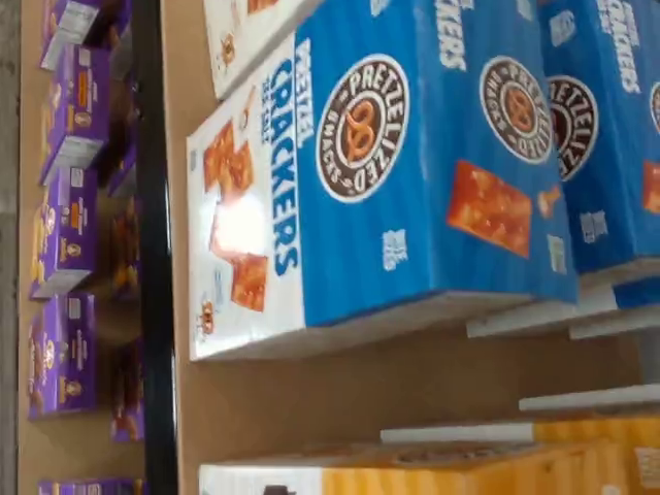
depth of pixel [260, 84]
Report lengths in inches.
12.4
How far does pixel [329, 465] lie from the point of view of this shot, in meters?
0.246
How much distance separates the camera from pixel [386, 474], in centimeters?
20.7
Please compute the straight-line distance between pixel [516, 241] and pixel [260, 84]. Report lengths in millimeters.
166
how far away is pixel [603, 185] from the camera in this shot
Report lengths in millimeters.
279
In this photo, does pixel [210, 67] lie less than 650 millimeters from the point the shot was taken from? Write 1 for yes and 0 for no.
1
